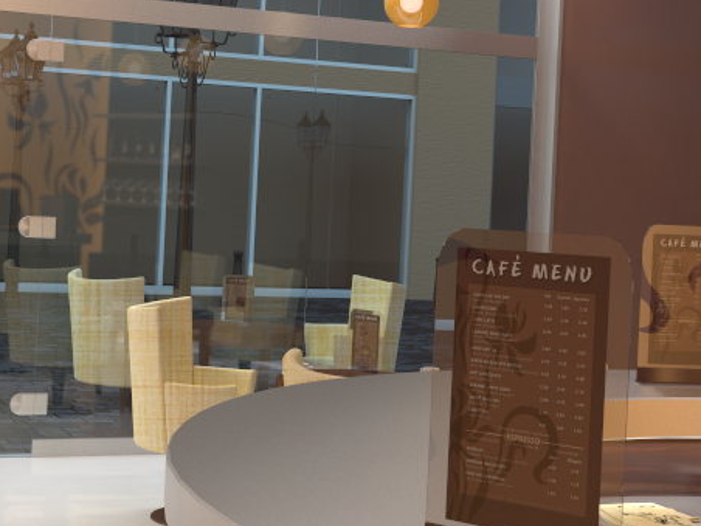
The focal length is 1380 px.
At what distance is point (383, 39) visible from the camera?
8.48m

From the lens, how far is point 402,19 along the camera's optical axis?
24.4 feet

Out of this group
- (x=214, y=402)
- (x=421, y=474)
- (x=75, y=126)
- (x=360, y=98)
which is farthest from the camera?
(x=360, y=98)

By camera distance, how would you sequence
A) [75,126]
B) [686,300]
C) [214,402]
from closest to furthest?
[686,300] → [214,402] → [75,126]

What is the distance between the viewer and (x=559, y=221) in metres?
8.92

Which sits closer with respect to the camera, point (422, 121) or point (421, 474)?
point (421, 474)

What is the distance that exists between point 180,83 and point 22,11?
3.31ft

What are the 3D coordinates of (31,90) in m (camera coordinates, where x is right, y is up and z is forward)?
(-1.79, 0.97, 7.59)

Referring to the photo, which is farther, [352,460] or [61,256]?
[61,256]

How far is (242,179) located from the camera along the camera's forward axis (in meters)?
8.15

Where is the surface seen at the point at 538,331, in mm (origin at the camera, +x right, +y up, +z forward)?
(225, -81, 1686)

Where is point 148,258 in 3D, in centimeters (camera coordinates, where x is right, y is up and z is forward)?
(-118, 3, 794)

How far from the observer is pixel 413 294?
8.68 meters

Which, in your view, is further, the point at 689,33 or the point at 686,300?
the point at 689,33

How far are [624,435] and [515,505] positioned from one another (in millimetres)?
168

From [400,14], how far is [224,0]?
1.22m

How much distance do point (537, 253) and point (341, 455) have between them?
84 cm

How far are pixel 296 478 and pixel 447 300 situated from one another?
56cm

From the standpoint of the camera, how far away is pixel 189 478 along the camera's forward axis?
2.14 metres

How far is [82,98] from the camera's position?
25.3 feet

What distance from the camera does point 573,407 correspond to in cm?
166

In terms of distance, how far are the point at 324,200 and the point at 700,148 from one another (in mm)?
2199

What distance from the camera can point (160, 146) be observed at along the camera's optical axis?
7926 mm
